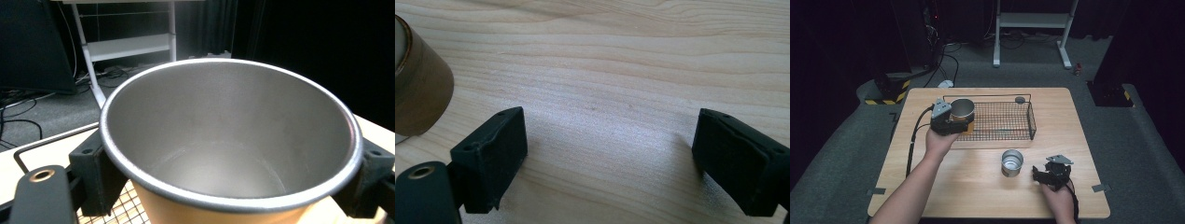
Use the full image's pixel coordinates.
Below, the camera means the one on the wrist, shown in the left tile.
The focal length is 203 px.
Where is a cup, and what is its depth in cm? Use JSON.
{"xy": [228, 140], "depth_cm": 13.9}
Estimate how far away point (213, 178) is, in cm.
14.0
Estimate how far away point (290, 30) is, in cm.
126.1
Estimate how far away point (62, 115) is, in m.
1.418
